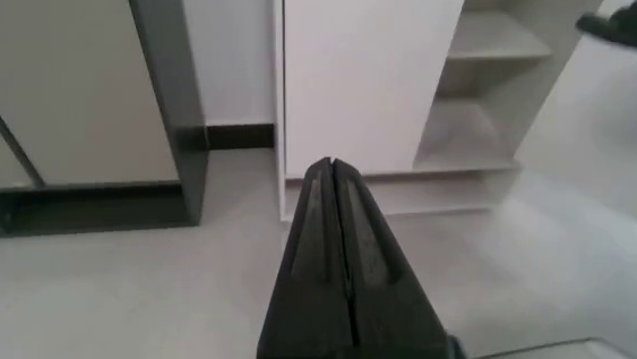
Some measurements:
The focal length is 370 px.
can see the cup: no
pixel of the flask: not found
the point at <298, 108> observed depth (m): 0.54
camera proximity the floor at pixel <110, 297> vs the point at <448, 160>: floor at pixel <110, 297>
